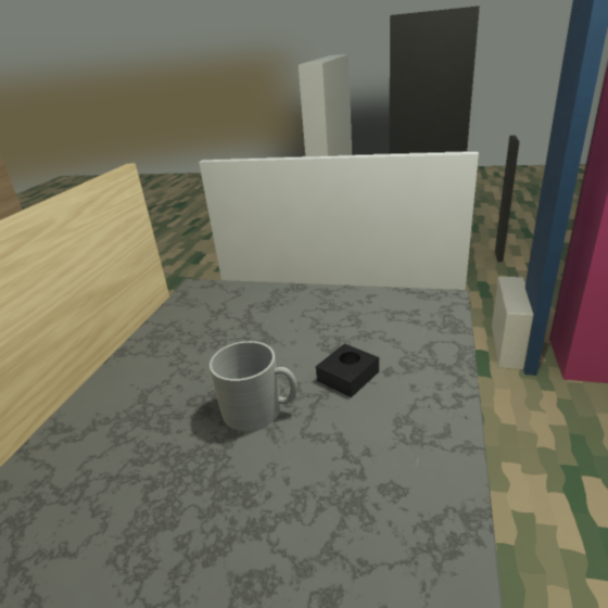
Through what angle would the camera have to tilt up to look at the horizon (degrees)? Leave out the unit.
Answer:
30
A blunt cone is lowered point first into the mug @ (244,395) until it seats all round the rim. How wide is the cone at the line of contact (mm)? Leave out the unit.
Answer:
86
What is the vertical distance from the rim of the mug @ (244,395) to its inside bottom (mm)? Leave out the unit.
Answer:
89
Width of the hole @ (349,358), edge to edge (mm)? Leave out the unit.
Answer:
34
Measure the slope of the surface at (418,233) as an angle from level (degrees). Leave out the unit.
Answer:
90
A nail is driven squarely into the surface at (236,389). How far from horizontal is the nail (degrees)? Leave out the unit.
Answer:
0
